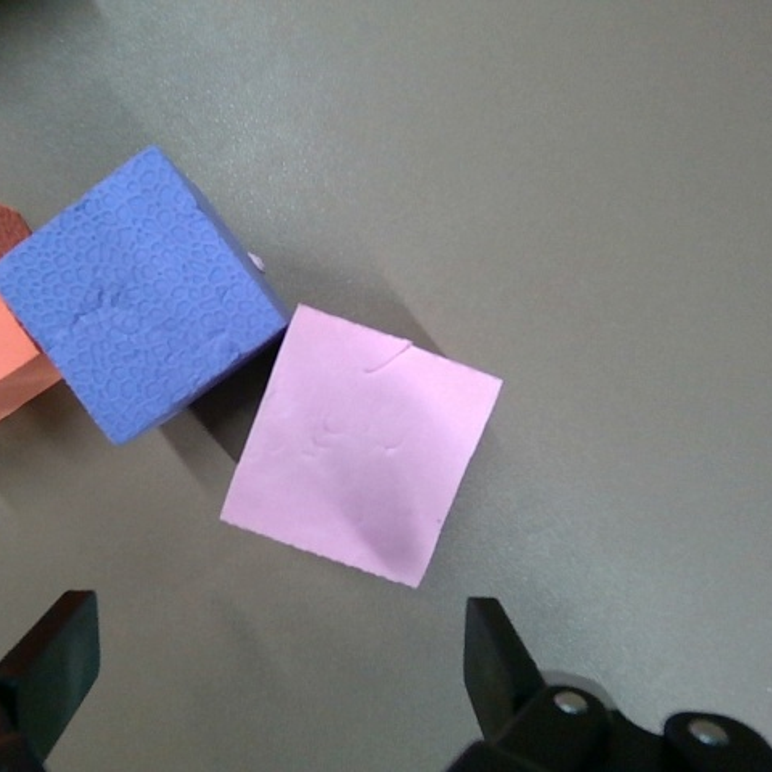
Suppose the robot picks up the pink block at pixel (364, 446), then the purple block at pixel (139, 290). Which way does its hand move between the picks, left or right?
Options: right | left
left

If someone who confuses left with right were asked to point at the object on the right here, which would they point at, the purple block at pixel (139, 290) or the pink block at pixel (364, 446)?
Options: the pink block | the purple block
the purple block

